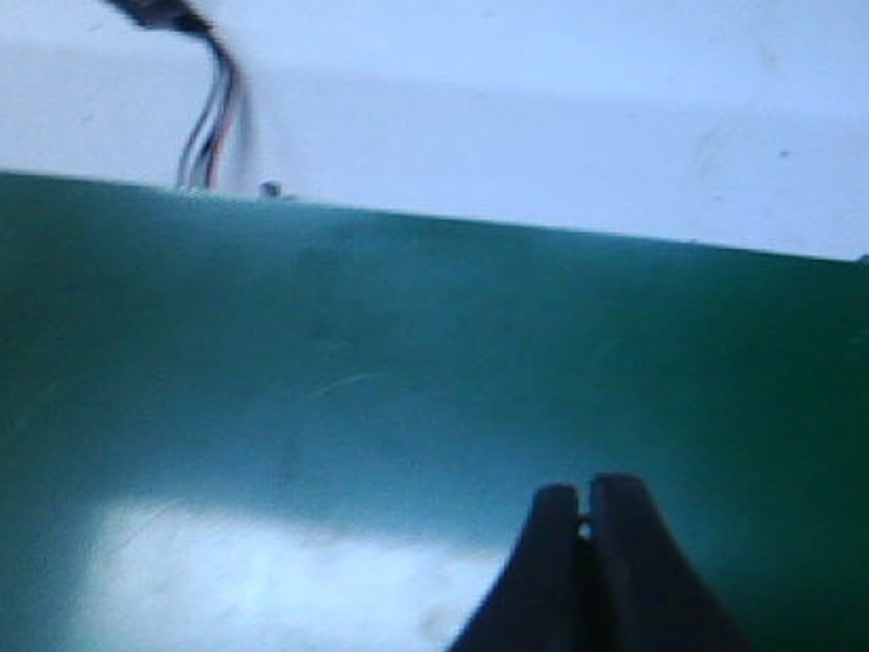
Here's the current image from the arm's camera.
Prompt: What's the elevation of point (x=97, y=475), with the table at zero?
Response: ~0.000 metres

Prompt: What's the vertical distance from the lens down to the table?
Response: ~0.230 metres

